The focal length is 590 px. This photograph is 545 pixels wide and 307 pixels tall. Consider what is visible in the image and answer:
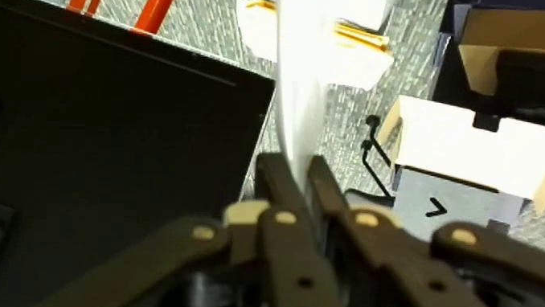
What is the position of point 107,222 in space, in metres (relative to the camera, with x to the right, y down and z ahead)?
(-0.261, 0.109, 0.910)

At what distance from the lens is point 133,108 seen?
3.181 feet

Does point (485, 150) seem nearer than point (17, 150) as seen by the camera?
No

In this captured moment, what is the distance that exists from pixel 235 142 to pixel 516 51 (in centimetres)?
83.3

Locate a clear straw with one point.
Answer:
(303,20)

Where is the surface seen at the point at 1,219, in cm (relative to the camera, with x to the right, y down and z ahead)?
(-41.5, 10.3, 85.9)

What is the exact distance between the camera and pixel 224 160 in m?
0.977

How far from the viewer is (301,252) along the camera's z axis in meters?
0.112

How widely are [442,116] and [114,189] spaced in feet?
2.663

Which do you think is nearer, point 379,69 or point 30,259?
point 30,259

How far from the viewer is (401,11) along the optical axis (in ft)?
7.435

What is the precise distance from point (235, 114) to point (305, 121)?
838mm

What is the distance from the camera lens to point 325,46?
157 millimetres

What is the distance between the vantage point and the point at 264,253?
0.377 feet

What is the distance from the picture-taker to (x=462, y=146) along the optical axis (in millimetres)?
1501

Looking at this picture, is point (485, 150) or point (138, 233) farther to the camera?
point (485, 150)

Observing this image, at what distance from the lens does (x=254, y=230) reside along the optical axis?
133 millimetres
